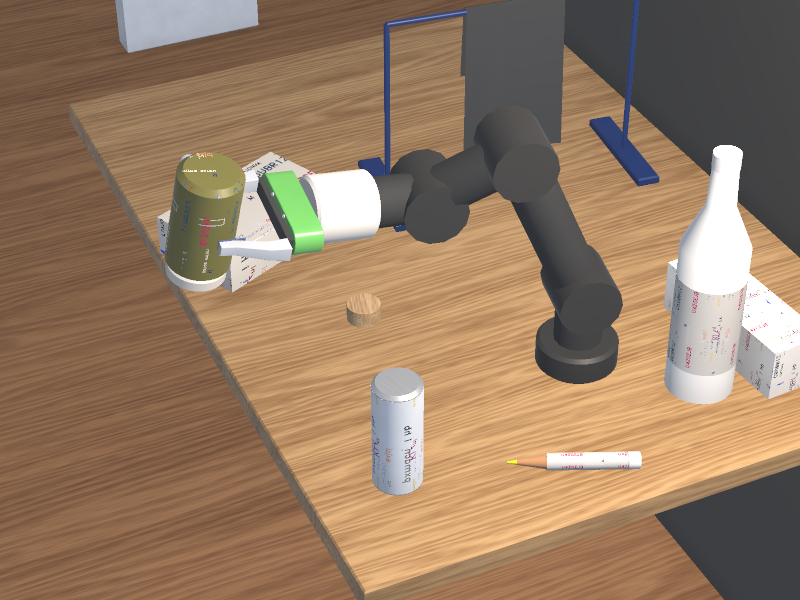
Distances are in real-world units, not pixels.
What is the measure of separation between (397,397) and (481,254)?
46.2 centimetres

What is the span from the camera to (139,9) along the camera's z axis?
12.569 ft

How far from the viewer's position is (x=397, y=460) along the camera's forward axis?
179.4cm

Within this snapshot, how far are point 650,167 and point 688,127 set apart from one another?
80mm

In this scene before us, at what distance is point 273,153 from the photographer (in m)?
2.256

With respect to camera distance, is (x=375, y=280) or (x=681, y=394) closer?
(x=681, y=394)

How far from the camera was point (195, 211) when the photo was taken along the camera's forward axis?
1.729 m

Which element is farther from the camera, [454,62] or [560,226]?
[454,62]

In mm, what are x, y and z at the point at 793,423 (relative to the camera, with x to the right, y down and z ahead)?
(426, 134, 1918)

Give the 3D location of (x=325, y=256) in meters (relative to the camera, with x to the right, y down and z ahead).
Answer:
(-0.091, -0.053, 2.169)

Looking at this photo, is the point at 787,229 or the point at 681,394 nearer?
the point at 681,394

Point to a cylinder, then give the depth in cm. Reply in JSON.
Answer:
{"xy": [363, 310], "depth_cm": 204.7}

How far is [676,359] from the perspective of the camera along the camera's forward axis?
1.928 metres

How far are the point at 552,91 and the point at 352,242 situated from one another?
321 millimetres

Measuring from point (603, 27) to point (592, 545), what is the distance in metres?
0.775

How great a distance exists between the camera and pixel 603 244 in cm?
218.8

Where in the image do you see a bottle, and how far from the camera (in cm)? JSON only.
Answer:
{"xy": [710, 290], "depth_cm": 185.2}

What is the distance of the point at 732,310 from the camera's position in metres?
1.873

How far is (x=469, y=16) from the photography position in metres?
2.147
